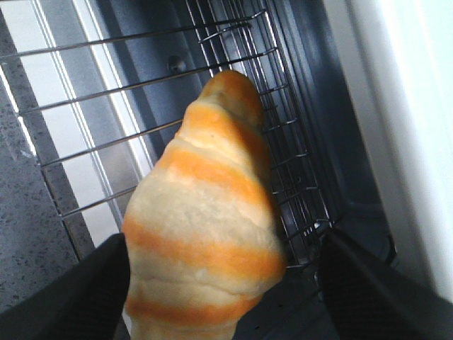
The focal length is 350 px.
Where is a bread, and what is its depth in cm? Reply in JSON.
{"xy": [202, 219], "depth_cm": 14.3}
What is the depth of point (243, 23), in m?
0.286
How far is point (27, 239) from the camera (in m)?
0.204
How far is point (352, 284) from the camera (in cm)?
9.1
